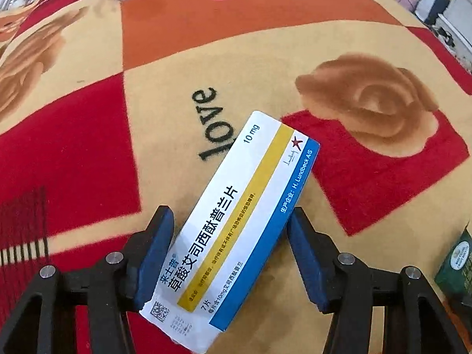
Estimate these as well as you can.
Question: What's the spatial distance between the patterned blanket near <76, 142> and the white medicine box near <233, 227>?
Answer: roughly 0.131 m

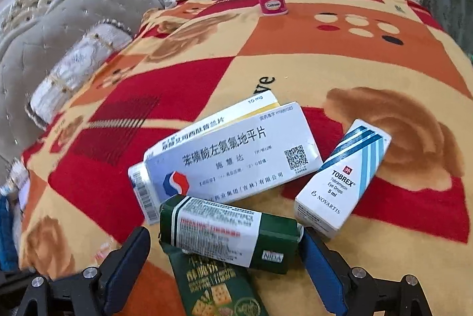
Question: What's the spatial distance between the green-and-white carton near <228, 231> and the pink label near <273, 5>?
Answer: roughly 0.387 m

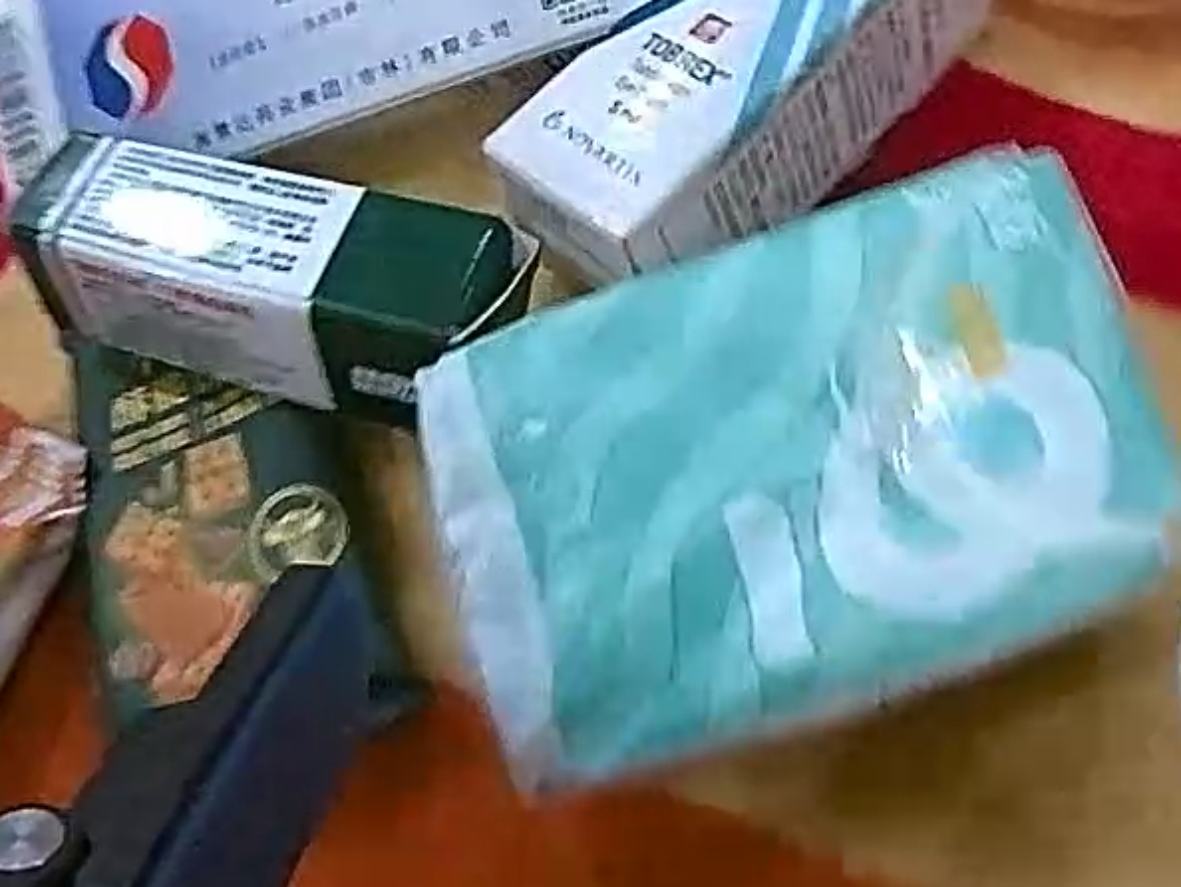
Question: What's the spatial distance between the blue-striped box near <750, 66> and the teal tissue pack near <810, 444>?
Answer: roughly 0.051 m

